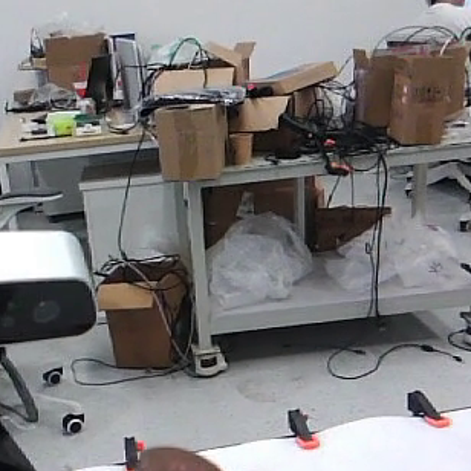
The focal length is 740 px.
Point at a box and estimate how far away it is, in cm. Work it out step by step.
Pixel: (191, 130)
Opposite edges: (191, 106), (191, 179)
Apparent span = 179 − 106 = 73 px
Physical span ≈ 20.2 cm
Distance = focal length × physical span / apparent span = 740 × 20.2 / 73 = 204.8 cm
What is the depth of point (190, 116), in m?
2.09
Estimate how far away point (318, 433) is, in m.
0.70
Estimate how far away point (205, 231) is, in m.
2.57
